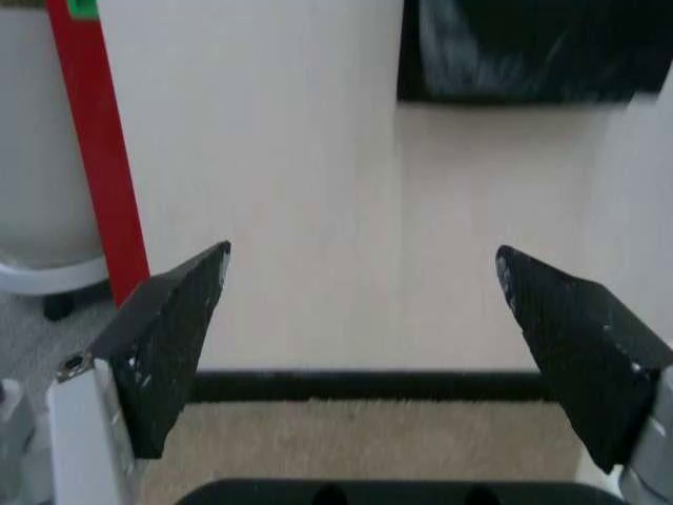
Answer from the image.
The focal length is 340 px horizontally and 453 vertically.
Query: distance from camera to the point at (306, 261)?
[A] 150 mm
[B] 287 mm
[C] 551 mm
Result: C
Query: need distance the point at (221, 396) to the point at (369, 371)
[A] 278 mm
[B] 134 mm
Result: A
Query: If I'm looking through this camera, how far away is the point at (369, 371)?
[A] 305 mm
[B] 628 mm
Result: B
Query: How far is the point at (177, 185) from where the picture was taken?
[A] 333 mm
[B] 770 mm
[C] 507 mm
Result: C
